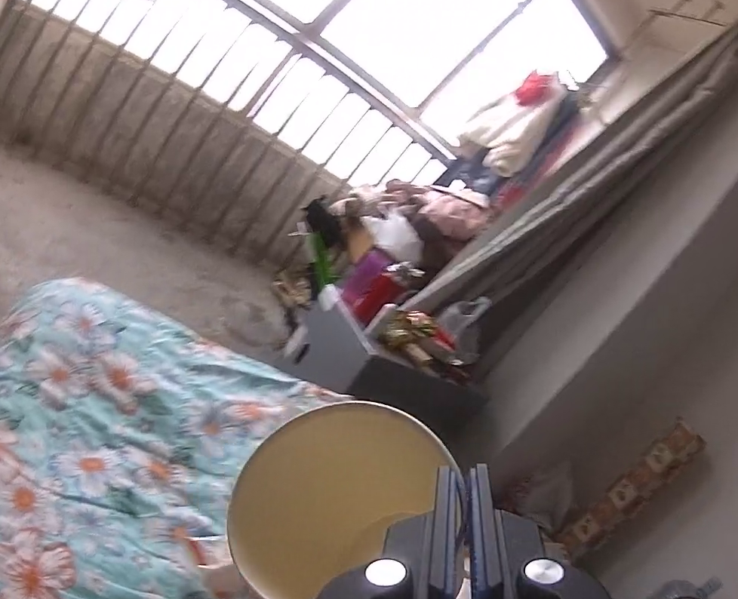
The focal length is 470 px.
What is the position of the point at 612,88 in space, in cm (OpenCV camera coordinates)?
(145.5, -142.0, 246.2)

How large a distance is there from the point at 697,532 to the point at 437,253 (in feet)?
4.937

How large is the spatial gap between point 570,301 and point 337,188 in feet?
4.317

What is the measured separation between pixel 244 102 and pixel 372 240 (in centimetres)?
96.2

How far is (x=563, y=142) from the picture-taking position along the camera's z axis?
1.903 metres

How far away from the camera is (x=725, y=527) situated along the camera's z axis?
1194 millimetres

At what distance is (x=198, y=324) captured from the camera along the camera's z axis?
61.17 inches

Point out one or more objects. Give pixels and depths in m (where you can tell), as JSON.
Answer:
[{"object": "bed", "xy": [39, 467]}, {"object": "paper cup", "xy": [334, 502], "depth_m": 0.139}]

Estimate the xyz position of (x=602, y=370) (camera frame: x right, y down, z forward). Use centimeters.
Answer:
(80.2, 23.0, 144.6)

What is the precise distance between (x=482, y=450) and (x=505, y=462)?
0.325ft

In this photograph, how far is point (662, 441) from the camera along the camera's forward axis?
4.508 feet

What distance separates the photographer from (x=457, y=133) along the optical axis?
2.343 m

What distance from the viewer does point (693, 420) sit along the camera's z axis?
1.476 meters

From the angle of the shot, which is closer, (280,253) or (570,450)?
(570,450)

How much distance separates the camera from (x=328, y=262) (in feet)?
5.545

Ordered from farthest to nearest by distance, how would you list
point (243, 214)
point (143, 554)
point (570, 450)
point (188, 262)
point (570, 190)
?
point (243, 214), point (188, 262), point (570, 450), point (570, 190), point (143, 554)

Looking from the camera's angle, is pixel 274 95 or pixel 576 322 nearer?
pixel 576 322

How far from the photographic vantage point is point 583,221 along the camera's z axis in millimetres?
1490
